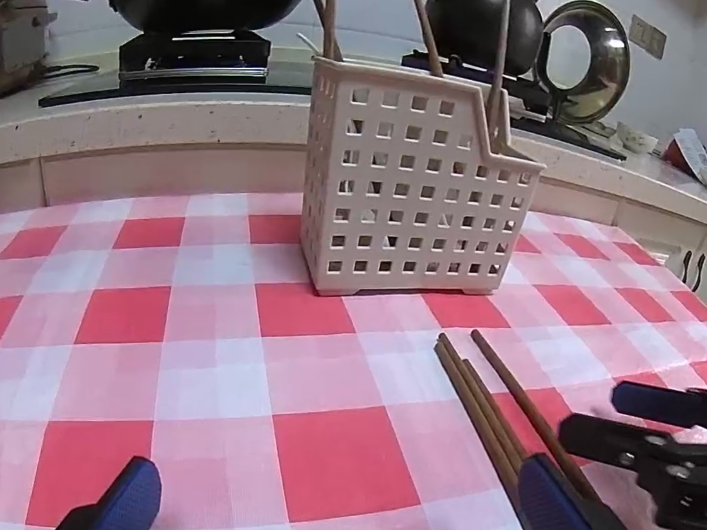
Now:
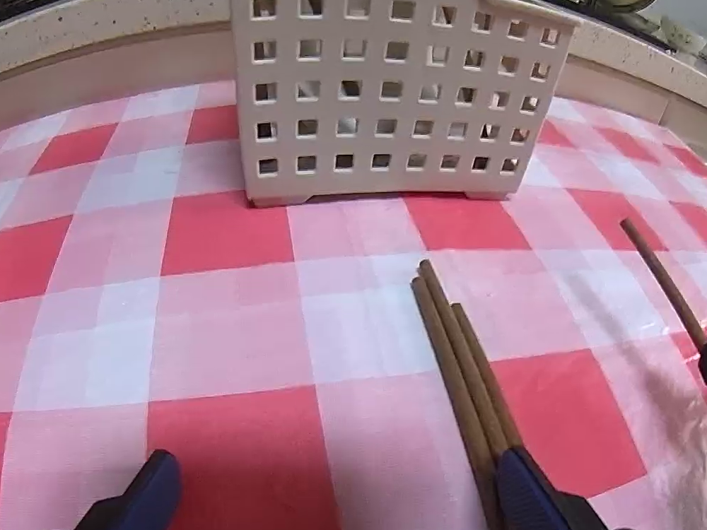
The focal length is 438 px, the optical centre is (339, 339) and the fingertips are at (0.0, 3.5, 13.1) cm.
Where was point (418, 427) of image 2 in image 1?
[451, 431]
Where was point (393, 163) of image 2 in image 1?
[417, 268]
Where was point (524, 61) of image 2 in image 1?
[507, 196]
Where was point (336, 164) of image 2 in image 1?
[380, 268]
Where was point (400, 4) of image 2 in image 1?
[432, 161]
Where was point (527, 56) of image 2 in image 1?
[508, 193]
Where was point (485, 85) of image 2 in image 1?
[480, 214]
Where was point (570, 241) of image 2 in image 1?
[537, 321]
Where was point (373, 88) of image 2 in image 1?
[410, 217]
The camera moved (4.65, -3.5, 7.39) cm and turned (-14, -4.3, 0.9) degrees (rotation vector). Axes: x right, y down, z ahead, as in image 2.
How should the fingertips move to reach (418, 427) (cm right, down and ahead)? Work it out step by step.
In image 1: (451, 431)
Lens distortion: small
Without the rotation = (451, 431) rotated by (14, 4.3, -0.9) degrees = (485, 321)
Shift in y = 321 - 427 = -106 px
Pixels from centre = 321 - 339 = -18 px
Depth = (focal length · move down - pixels from centre · move ahead) / shift = (438 · (-3.5) - (-18) · 7.39) / (-106) = (-1533 - (-133.02)) / (-106) = -1399.98 / (-106) = 13.2 cm
Right of the camera = (x - centre x) · depth / focal length = (418 - 339) · 13.2 / 438 = 2.4 cm
Down from the camera = (y - centre y) · depth / focal length = (427 - 339) · 13.2 / 438 = 2.7 cm
Offset = (right, down, depth) - fingertips = (2.4, 2.7, 13.2) - (0.0, 3.5, 13.1) = (2.4, -0.8, 0.1) cm
Between the fingers? maybe
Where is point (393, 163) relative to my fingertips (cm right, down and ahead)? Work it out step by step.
In image 1: (417, 268)
Lens distortion: small
Without the rotation = (417, 268) rotated by (14, 4.3, -0.9) degrees = (457, 147)
Shift in x = 457 - 393 = 64 px
Pixels from centre = 457 - 339 = 118 px
Depth = (focal length · move right - pixels from centre · move ahead) / shift = (438 · 4.65 - 118 · 7.39) / 64 = (2036.7 - 872.02) / 64 = 1164.68 / 64 = 18.2 cm
Right of the camera ≈ 2.4 cm
Down from the camera ≈ -7.8 cm
Offset = (right, down, depth) - fingertips = (2.4, -7.8, 18.2) - (0.0, 3.5, 13.1) = (2.4, -11.3, 5.1) cm
Between the fingers? no
